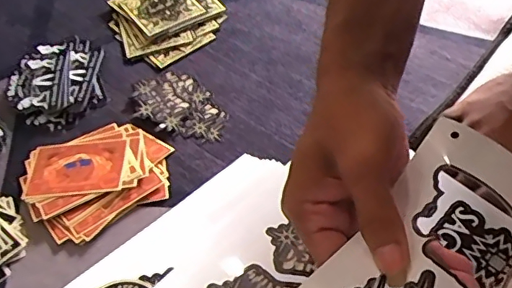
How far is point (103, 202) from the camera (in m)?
0.41
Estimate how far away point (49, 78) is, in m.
0.47
